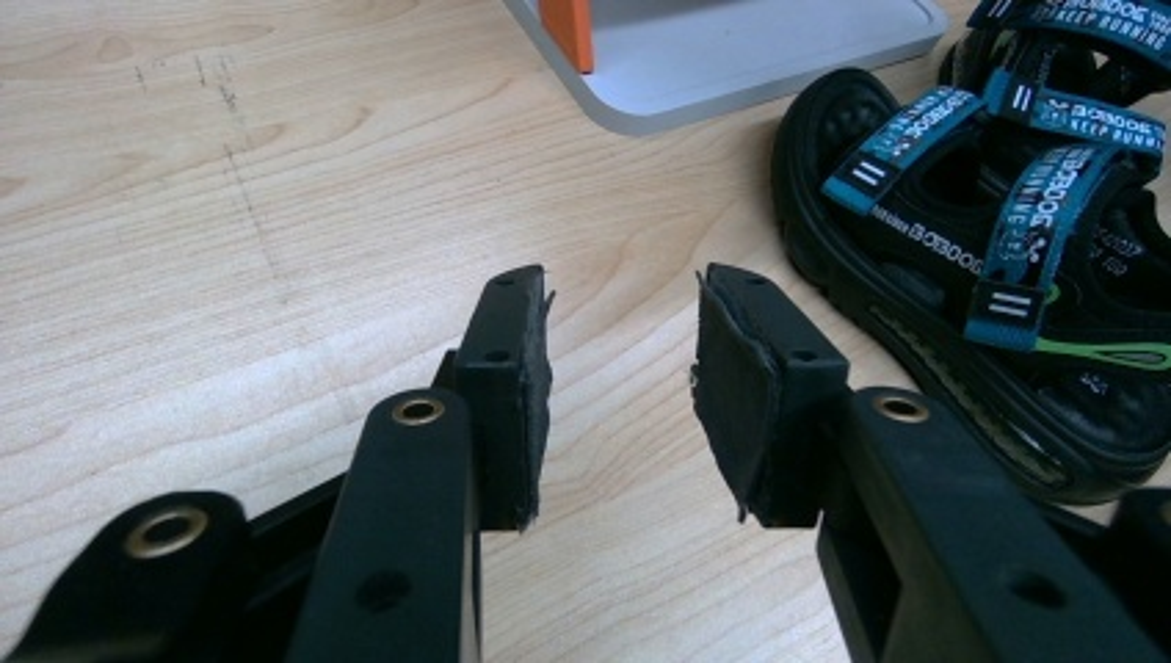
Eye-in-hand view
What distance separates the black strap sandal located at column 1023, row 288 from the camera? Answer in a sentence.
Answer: I'd say 18.0 cm.
